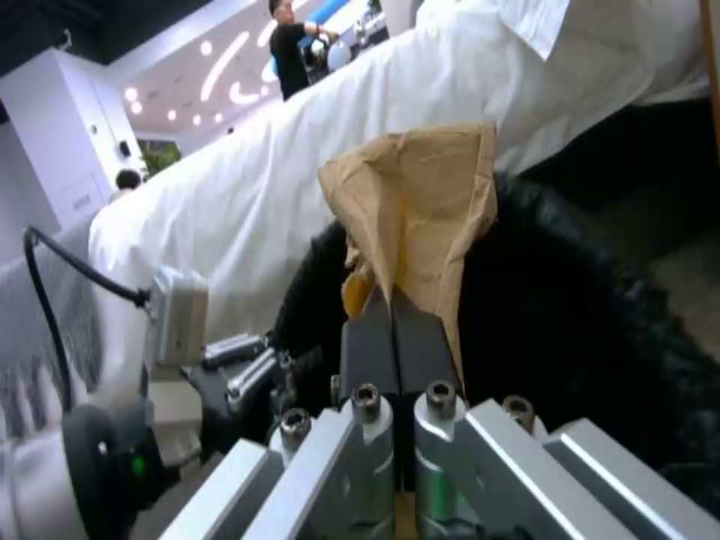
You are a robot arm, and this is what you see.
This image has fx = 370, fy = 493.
What's the camera depth reading for the spot at (109, 452)? Approx. 213 mm
How much further from the lens than the wrapper seen at (421, 217) is the spot at (566, 75)? Approx. 417 mm
Work out which of the spot at (41, 347) and the spot at (48, 35) is closer to the camera. The spot at (41, 347)
How far away does the spot at (223, 286) sit from the point where this was shot? Approx. 608 mm
distance from camera to the spot at (262, 283)? Approx. 611 mm
Work out how far the spot at (59, 404) is from the camera's viewpoint. Approx. 622 mm
How far is it from the wrapper seen at (421, 217) over to the spot at (41, 347)? Approx. 742 mm
